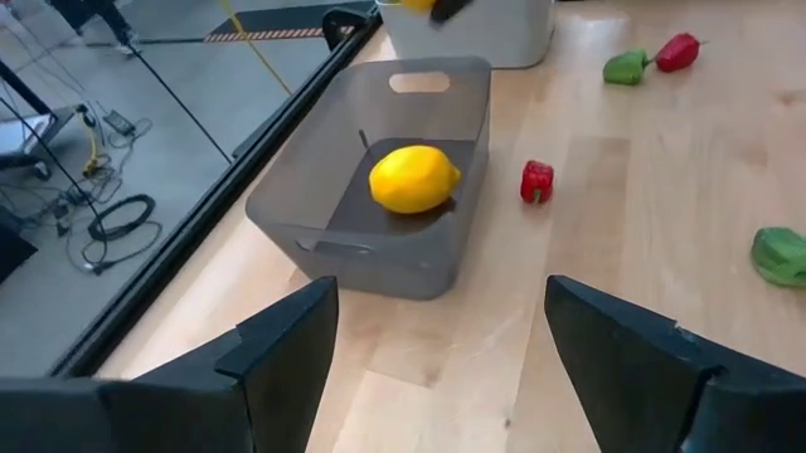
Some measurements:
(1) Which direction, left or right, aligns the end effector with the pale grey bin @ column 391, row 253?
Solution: left
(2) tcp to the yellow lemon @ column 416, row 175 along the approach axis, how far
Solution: around 20.2 cm
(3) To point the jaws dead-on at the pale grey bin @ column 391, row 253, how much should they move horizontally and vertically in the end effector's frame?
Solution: 2.0 cm to the left, 4.0 cm down
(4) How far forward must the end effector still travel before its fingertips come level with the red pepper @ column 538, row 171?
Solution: around 21.1 cm
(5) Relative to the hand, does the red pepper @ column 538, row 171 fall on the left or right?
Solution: right
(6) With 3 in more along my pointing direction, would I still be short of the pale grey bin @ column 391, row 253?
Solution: yes
